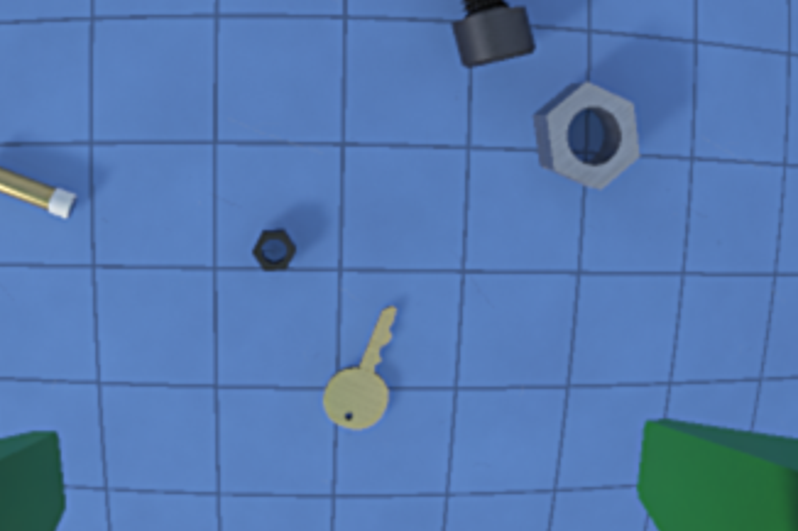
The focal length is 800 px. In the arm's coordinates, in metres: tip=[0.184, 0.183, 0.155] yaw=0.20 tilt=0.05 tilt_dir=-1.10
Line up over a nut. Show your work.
Nut: pixel (275, 263)
Going straight down, the gripper lands at: (321, 259)
Error right in the picture ~ -0.019 m
Error up in the picture ~ 0.000 m
Picture right, in the arm's axes = (cos(yaw), sin(yaw)) = (cos(0.20), sin(0.20)) = (0.980, 0.199)
Picture up, in the arm's axes = (-sin(yaw), cos(yaw)) = (-0.199, 0.980)
Move = error right * picture right + error up * picture up = -0.019 * (0.980, 0.199) + 0.000 * (-0.199, 0.980) = (-0.019, -0.004) m
Goal = tip + move = (0.184, 0.183) + (-0.019, -0.004) = (0.165, 0.179) m
Length of the move = sqrt((-0.019)**2 + (-0.004)**2) = 0.019 m
Lined up already (within 0.02 m)? 0.019 < 0.02, so yes
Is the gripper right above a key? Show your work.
Key: pixel (361, 382)
Going straight down, the gripper lands at: (321, 259)
Error right in the picture ~ 0.017 m
Error up in the picture ~ -0.053 m
Picture right, in the arm's axes = (cos(yaw), sin(yaw)) = (cos(0.20), sin(0.20)) = (0.980, 0.199)
Picture up, in the arm's axes = (-sin(yaw), cos(yaw)) = (-0.199, 0.980)
Move = error right * picture right + error up * picture up = 0.017 * (0.980, 0.199) + (-0.053) * (-0.199, 0.980) = (0.027, -0.049) m
Goal = tip + move = (0.184, 0.183) + (0.027, -0.049) = (0.211, 0.134) m
Length of the move = sqrt(0.027**2 + (-0.049)**2) = 0.056 m
Lined up (within 0.02 m)? 0.056 >= 0.02, so no
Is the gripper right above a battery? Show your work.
Battery: pixel (25, 189)
Going straight down, the gripper lands at: (321, 259)
Error right in the picture ~ -0.123 m
Error up in the picture ~ 0.033 m
Picture right, in the arm's axes = (cos(yaw), sin(yaw)) = (cos(0.20), sin(0.20)) = (0.980, 0.199)
Picture up, in the arm's axes = (-sin(yaw), cos(yaw)) = (-0.199, 0.980)
Move = error right * picture right + error up * picture up = -0.123 * (0.980, 0.199) + 0.033 * (-0.199, 0.980) = (-0.127, 0.008) m
Goal = tip + move = (0.184, 0.183) + (-0.127, 0.008) = (0.057, 0.191) m
Length of the move = sqrt((-0.127)**2 + 0.008**2) = 0.127 m
Lined up (within 0.02 m)? 0.127 >= 0.02, so no
